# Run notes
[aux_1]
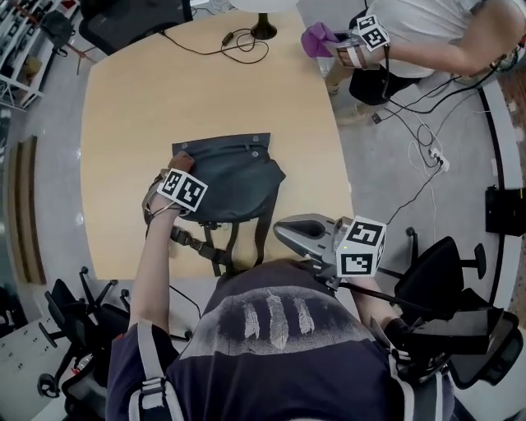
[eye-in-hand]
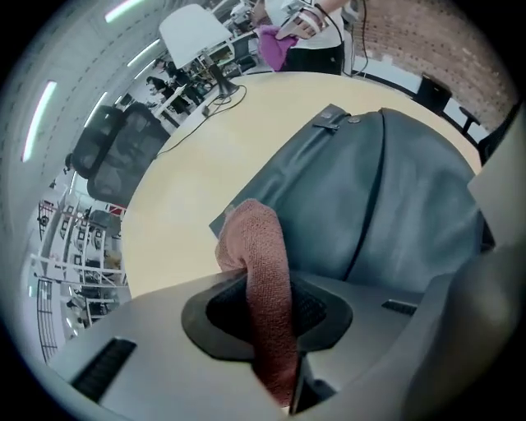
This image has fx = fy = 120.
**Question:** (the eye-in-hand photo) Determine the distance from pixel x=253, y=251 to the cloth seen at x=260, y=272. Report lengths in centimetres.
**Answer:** 1.6 centimeters.

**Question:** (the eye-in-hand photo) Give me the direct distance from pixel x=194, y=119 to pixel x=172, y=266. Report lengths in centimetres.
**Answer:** 53.5 centimeters.

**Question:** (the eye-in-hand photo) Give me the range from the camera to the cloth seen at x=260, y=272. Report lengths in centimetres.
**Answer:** 7.8 centimeters.

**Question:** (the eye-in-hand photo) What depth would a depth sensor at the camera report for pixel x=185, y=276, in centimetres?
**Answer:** 19.8 centimeters.

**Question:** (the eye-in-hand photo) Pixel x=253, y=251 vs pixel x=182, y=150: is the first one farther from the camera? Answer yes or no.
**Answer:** No.

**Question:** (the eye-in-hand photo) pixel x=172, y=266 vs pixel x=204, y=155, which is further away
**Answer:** Pixel x=204, y=155.

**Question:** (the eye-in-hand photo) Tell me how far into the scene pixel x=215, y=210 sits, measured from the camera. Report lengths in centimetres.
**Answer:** 21.4 centimeters.

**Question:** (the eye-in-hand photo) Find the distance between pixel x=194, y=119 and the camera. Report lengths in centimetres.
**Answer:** 41.1 centimeters.

